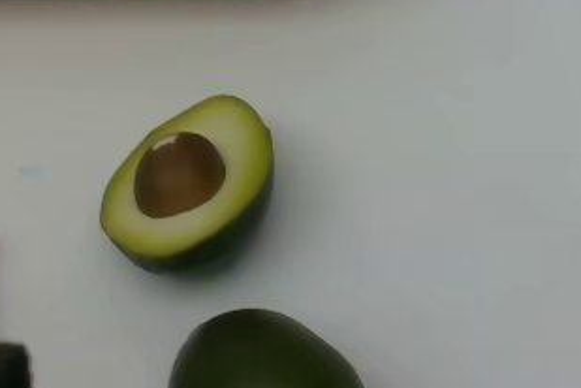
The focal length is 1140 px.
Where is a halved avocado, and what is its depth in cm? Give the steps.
Pixel: (188, 194)
Edges: (128, 257), (263, 122)
Apparent size = √((263 - 128)² + (257 - 122)²) = 191 px
Actual size ≈ 7.5 cm
Depth = focal length · actual size / apparent size = 1140 · 7.5 / 191 = 44.8 cm
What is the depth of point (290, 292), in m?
0.449
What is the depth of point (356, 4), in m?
0.556
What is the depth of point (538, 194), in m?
0.481
